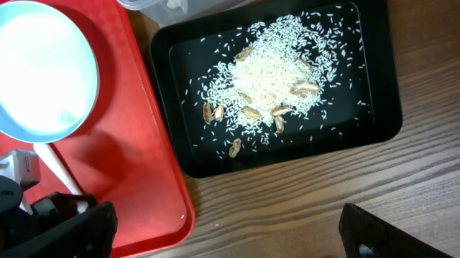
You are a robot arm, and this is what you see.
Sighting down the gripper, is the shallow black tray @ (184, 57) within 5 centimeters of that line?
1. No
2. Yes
1
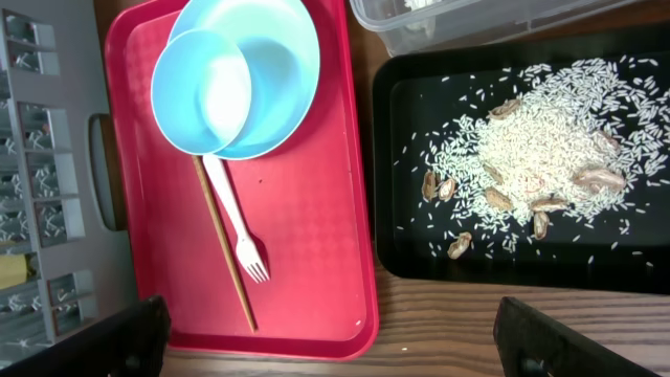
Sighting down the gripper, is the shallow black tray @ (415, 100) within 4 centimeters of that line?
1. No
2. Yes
1
